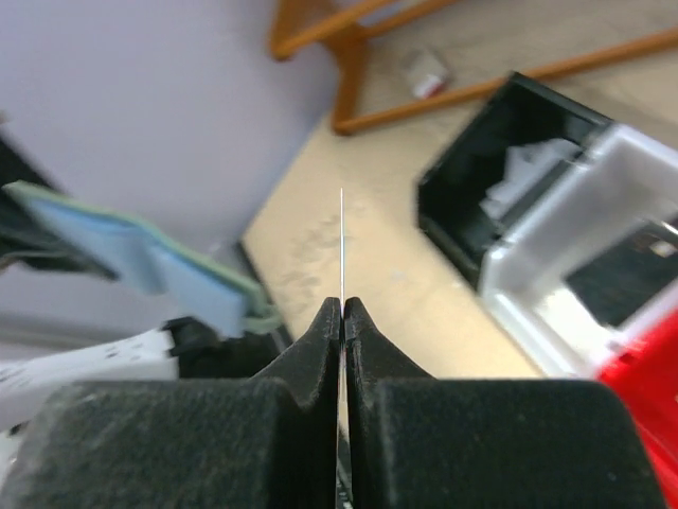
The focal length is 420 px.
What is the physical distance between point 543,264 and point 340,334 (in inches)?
13.09

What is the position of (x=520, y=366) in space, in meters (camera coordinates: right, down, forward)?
(0.164, 0.100, 0.388)

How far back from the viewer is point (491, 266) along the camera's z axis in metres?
0.358

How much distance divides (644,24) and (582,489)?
0.516m

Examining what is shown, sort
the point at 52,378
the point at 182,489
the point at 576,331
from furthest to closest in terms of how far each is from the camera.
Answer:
the point at 52,378, the point at 576,331, the point at 182,489

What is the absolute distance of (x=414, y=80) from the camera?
57.1 cm

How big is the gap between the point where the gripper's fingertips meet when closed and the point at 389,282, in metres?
0.377

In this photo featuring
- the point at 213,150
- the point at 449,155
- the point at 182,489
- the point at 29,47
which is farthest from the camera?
the point at 213,150

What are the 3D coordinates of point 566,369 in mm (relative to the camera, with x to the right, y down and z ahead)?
(172, 86, 323)

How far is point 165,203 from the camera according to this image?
2.385ft

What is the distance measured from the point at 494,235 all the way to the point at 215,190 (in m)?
0.513

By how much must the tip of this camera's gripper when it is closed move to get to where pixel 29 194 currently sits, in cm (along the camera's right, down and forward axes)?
(-18.8, -5.5, 9.6)

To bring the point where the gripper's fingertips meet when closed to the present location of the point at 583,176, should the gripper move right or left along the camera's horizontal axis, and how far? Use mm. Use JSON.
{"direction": "right", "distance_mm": 186}

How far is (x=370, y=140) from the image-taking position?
619mm

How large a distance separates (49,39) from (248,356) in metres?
0.488

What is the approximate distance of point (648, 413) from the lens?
30.2cm

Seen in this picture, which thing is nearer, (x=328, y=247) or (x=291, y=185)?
(x=328, y=247)

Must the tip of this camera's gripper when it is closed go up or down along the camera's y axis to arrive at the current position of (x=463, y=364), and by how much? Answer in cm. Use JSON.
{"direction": "down", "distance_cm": 9.1}

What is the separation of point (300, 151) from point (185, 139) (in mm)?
192

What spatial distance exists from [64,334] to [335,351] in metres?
0.862

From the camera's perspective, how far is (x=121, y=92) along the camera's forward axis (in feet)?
1.944

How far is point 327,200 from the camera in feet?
2.127

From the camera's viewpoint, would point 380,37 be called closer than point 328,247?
No

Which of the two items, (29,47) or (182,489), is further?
(29,47)

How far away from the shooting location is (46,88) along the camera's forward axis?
0.550 meters

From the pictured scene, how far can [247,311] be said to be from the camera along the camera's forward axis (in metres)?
0.249

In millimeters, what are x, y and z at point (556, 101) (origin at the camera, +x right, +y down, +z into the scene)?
(180, -136, 352)
